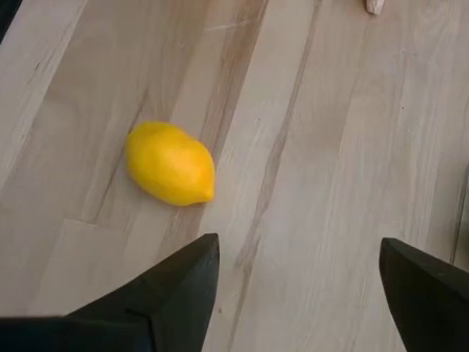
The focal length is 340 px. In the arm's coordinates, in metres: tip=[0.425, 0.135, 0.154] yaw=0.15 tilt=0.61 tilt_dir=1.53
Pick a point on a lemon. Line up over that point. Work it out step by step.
Lemon: at (170, 163)
Going straight down, the gripper lands at: (258, 263)
Error right in the picture ≈ -0.062 m
Error up in the picture ≈ 0.061 m
Picture right, in the arm's axes = (cos(yaw), sin(yaw)) = (cos(0.15), sin(0.15)) = (0.989, 0.149)
Picture up, in the arm's axes = (-sin(yaw), cos(yaw)) = (-0.149, 0.989)
Move = error right × picture right + error up × picture up = -0.062 × (0.989, 0.149) + 0.061 × (-0.149, 0.989) = (-0.070, 0.051) m
Target = tip + move = (0.425, 0.135) + (-0.070, 0.051) = (0.355, 0.186) m
Length of the move = √((-0.070)² + 0.051²) = 0.087 m
Lined up before the move (within 0.02 m)? 0.087 ≥ 0.02, so no
